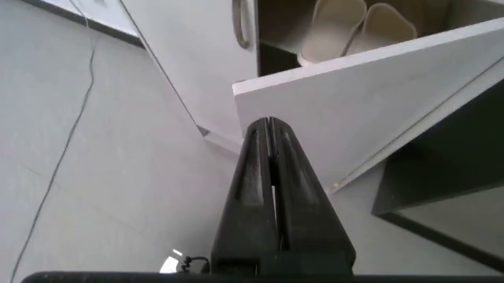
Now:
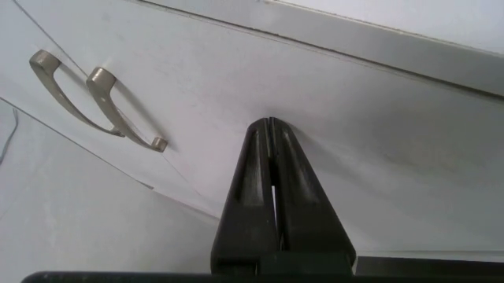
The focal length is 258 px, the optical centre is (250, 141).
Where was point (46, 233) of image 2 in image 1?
[119, 166]
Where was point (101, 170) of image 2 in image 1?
[163, 121]
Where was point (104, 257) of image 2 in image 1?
[164, 187]
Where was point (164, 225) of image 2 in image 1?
[214, 166]
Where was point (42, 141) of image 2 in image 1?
[114, 95]
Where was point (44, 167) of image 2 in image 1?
[116, 116]
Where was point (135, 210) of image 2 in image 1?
[190, 153]
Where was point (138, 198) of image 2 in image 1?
[193, 144]
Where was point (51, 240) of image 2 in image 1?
[123, 171]
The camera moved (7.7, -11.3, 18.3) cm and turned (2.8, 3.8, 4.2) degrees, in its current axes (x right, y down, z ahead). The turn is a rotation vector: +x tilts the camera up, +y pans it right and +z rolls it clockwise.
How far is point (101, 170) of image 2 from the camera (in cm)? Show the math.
Same point in image 1: (163, 121)
Lens distortion: small
Corrected for the turn = (163, 121) rotated by (-2.8, -3.8, -4.2) degrees = (143, 140)
Parallax in x = 143 − 101 = 42 px
Pixels from centre = 143 − 250 = -107 px
Depth = (focal length × move right − pixels from centre × move ahead) / parallax = (258 × 7.7 − (-107) × 18.3) / 42 = (1986.6 − (-1958.1)) / 42 = 3944.7 / 42 = 93.9 cm
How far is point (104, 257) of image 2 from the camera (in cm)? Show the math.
Same point in image 1: (164, 187)
Lens distortion: small
Corrected for the turn = (164, 187) rotated by (-2.8, -3.8, -4.2) degrees = (148, 208)
Parallax in y = 208 − 257 = -49 px
Pixels from centre = 208 − 141 = 67 px
Depth = (focal length × move down − pixels from centre × move ahead) / parallax = (258 × (-11.3) − 67 × 18.3) / (-49) = (-2915.4 − 1226.1) / (-49) = -4141.5 / (-49) = 84.5 cm
